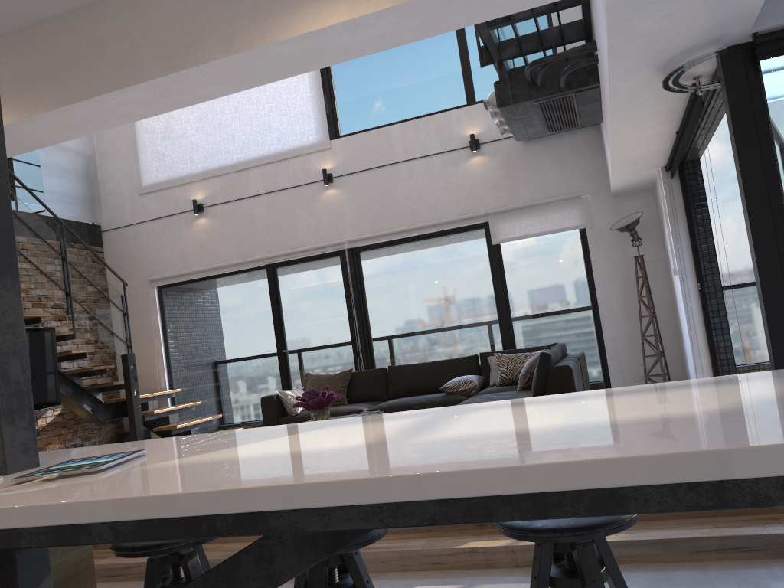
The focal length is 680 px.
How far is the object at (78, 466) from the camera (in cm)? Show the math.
Edges: (20, 475), (138, 457)
Physical size ≈ 25.8 cm
Apparent size = √((138 - 20)² + (475 - 457)²) = 119 px
Distance = focal length · physical size / apparent size = 680 · 25.8 / 119 = 147.4 cm
